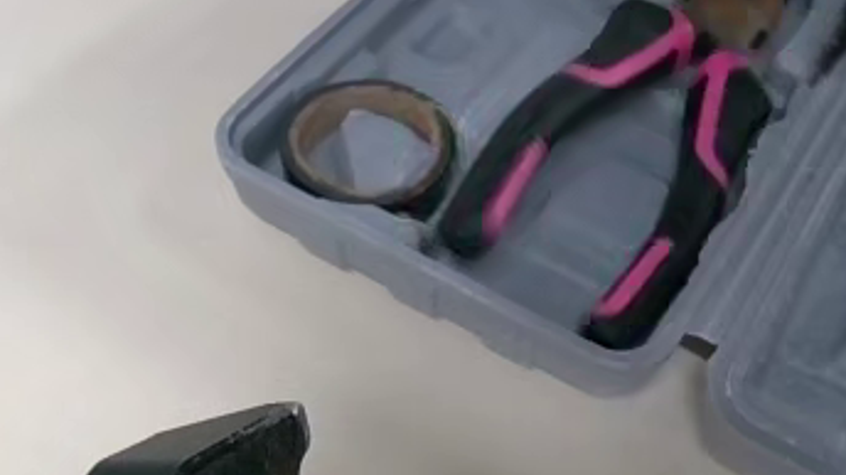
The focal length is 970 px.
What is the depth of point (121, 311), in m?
0.21
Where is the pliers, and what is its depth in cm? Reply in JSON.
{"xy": [729, 18], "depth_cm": 27.6}
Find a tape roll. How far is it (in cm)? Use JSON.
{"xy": [323, 107], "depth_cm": 24.5}
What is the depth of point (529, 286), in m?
0.23
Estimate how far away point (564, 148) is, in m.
0.25
